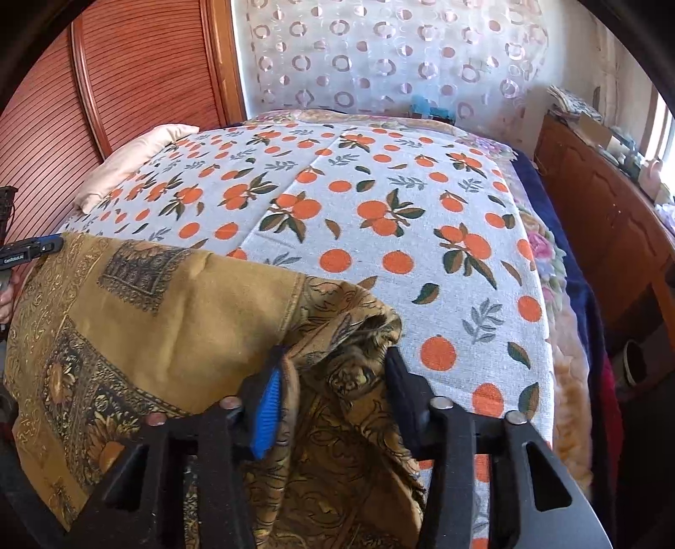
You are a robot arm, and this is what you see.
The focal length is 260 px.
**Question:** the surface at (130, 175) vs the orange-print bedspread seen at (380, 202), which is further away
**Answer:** the surface at (130, 175)

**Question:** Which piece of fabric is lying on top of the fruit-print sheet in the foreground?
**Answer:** A mustard-brown cloth with dark ornate patterns is lying on the fruit-print sheet.

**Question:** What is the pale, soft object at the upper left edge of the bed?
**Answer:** A pillow

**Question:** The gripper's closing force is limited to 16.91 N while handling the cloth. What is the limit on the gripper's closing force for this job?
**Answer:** 16.91 N

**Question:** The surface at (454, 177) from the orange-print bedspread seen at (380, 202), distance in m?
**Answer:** 0.094 m

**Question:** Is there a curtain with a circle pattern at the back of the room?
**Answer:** Yes, a curtain patterned with circles hangs at the back.

